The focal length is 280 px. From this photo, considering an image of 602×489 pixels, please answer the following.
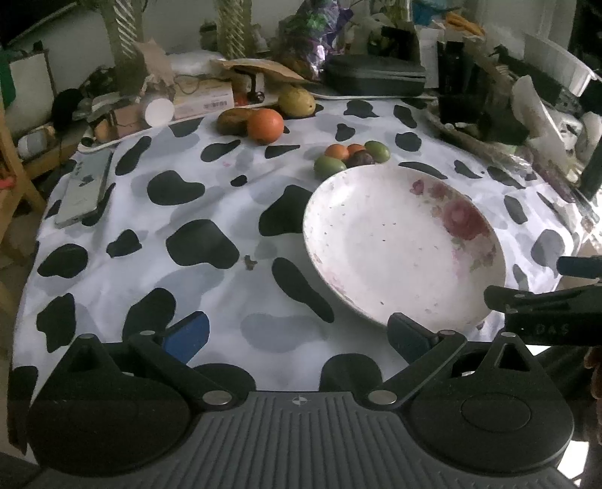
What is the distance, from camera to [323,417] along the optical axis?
2.14 inches

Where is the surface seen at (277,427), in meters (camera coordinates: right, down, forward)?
(-0.005, 0.038, 0.051)

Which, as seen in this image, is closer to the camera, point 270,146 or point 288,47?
point 270,146

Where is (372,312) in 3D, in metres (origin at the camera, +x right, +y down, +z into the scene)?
(0.057, 0.048, 0.210)

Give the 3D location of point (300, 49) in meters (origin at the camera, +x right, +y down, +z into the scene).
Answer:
(0.002, -0.402, 0.455)

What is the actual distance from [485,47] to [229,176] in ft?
2.79

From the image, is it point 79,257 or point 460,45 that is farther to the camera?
point 460,45

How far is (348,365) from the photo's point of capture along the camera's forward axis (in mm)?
189

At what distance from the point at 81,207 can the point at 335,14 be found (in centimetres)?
57.2

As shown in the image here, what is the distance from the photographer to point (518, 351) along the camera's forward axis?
0.225ft

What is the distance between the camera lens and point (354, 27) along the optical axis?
0.58 meters

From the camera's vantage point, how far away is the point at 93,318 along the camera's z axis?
0.640ft

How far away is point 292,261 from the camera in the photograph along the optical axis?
24.3cm

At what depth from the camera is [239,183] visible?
31.9 centimetres

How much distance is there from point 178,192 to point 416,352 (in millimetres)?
301

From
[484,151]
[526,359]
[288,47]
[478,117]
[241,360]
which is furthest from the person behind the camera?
[288,47]

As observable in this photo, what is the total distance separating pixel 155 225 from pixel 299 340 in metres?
0.20

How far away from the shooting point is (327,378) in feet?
0.59

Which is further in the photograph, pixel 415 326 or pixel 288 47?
pixel 288 47

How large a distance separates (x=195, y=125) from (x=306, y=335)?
361 mm

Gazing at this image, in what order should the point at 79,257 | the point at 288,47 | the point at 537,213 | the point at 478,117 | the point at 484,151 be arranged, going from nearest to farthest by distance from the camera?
the point at 79,257, the point at 537,213, the point at 484,151, the point at 478,117, the point at 288,47

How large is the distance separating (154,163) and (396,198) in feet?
1.03

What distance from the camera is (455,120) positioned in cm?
41.6
